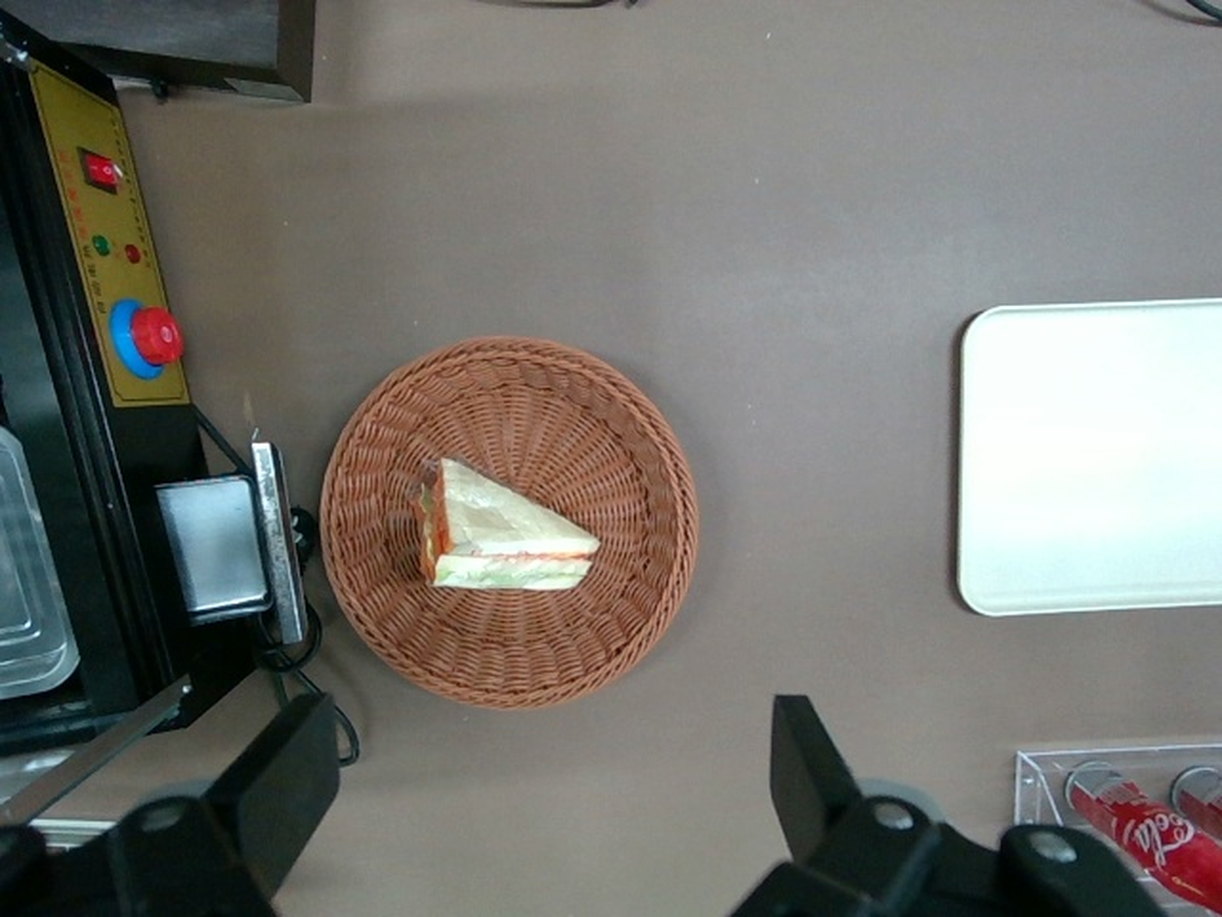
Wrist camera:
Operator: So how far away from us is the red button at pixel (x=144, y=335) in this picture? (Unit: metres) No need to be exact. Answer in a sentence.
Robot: From the viewpoint of this photo, the red button at pixel (x=144, y=335) is 0.52 metres away.
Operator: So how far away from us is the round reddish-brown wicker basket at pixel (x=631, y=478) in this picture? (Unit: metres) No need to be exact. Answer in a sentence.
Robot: From the viewpoint of this photo, the round reddish-brown wicker basket at pixel (x=631, y=478) is 0.61 metres away.
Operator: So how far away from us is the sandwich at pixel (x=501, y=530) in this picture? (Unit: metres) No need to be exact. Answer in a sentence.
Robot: From the viewpoint of this photo, the sandwich at pixel (x=501, y=530) is 0.53 metres away.
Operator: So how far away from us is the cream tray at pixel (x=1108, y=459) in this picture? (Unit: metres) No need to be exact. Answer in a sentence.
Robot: From the viewpoint of this photo, the cream tray at pixel (x=1108, y=459) is 0.63 metres away.
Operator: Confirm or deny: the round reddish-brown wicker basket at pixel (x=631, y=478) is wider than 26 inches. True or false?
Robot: False
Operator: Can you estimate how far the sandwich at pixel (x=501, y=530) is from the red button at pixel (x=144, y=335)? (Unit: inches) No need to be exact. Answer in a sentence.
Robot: The sandwich at pixel (x=501, y=530) lies at a distance from the red button at pixel (x=144, y=335) of about 11 inches.
